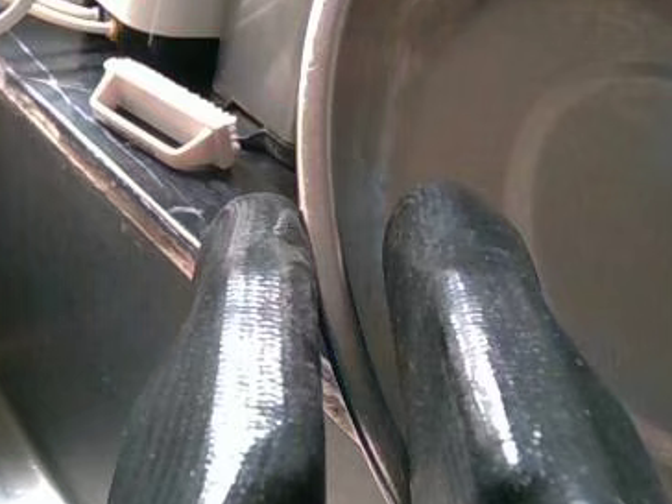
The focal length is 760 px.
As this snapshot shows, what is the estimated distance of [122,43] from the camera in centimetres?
40.0

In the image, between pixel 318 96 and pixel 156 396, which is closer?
pixel 156 396

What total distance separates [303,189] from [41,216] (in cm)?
30.5

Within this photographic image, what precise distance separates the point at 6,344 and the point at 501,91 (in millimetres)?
379

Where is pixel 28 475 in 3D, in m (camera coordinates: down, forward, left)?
(0.130, 0.430, 0.180)

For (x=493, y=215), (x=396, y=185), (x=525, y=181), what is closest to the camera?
(x=493, y=215)

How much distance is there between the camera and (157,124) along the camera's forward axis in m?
0.33

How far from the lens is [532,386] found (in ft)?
0.21

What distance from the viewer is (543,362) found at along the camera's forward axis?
0.07 metres

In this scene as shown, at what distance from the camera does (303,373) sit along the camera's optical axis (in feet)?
0.21

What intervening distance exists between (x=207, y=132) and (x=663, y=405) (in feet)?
0.72

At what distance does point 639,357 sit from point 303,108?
0.316 ft

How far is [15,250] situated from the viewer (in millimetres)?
395

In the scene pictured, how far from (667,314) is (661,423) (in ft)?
0.07

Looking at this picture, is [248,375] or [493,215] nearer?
[248,375]

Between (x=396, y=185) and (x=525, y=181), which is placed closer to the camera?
(x=396, y=185)

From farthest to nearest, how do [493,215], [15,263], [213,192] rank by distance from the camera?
[15,263] → [213,192] → [493,215]

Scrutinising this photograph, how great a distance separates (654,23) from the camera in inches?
6.83

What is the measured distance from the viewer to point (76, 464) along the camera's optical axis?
1.303 ft

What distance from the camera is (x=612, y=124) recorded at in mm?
167

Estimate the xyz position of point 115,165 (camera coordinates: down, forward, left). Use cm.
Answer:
(-3.8, 31.3, 9.7)

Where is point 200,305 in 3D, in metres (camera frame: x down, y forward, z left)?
(0.005, 0.073, 0.014)

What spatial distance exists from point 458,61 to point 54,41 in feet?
1.06
